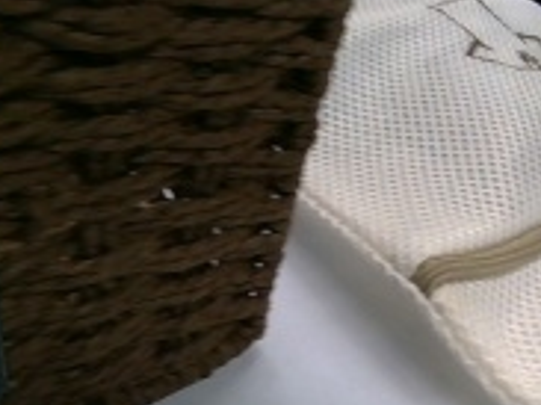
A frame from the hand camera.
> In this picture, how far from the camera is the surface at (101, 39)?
0.101 m.
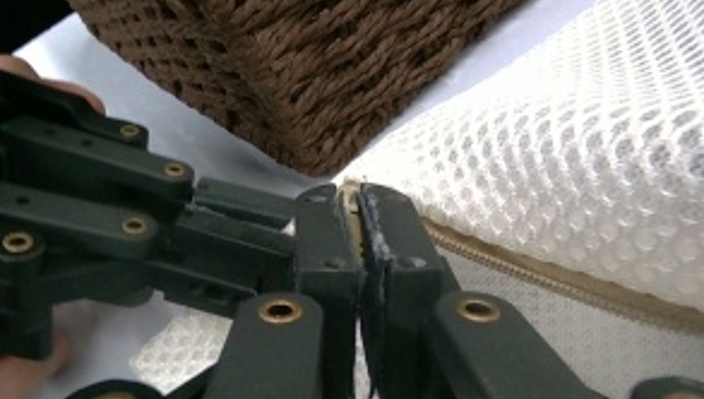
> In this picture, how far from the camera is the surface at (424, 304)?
0.075 m.
